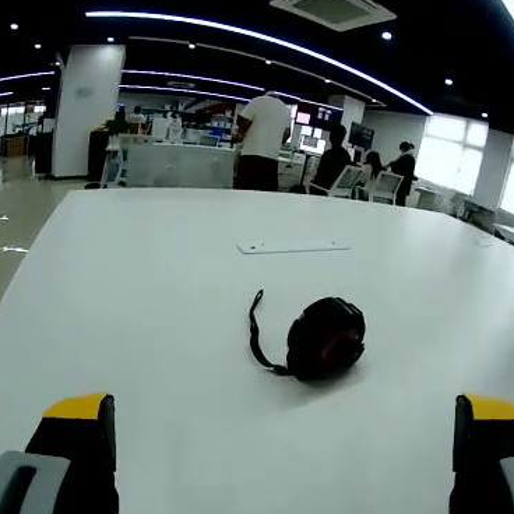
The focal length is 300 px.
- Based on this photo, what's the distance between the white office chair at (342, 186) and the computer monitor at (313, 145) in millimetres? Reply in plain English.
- They're about 1003 millimeters apart.
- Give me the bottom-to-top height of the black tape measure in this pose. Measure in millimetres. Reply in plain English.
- Its top is 82 millimeters up.
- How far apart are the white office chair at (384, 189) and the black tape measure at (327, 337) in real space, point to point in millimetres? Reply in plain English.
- Around 4000 millimeters.
